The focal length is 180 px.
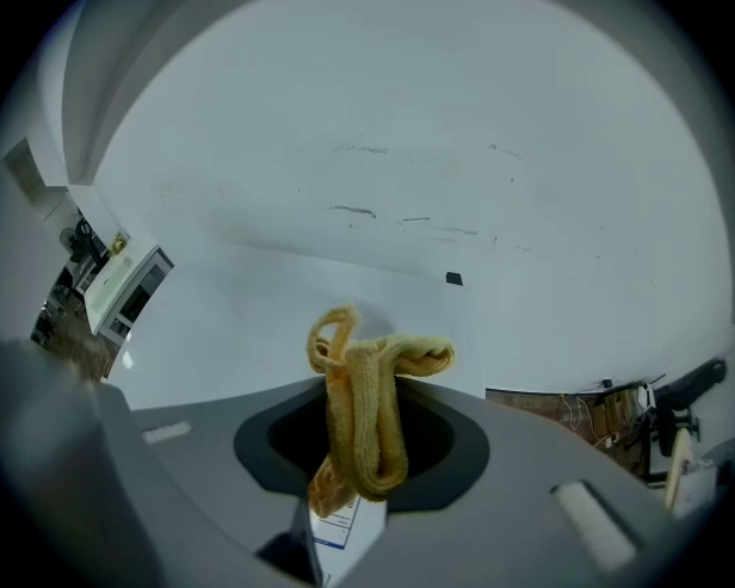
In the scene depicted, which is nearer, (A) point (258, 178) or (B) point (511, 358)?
(A) point (258, 178)

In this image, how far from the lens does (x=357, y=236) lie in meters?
0.329

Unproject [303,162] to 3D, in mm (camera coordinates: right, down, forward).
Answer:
(-99, -205, 236)

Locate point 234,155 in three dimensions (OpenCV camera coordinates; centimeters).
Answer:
(-24.3, -25.3, 23.5)

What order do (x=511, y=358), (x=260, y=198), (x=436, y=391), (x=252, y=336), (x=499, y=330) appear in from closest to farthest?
(x=436, y=391)
(x=252, y=336)
(x=260, y=198)
(x=499, y=330)
(x=511, y=358)

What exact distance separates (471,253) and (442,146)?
0.182 meters

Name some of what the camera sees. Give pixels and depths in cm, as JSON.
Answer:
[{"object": "cloth", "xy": [368, 415], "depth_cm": 7.7}]

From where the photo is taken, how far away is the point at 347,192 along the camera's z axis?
26.3cm

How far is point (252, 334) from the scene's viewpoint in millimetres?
151

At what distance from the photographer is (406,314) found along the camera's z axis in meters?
0.164

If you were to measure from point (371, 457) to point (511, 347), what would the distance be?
64.0cm

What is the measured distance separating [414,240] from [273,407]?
0.995 feet

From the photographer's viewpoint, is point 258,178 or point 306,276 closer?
point 306,276

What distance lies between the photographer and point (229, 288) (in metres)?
0.181

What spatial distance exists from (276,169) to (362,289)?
0.265 meters

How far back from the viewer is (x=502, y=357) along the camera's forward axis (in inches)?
21.88

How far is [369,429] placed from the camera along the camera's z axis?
0.076 metres

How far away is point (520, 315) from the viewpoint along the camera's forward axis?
0.366m
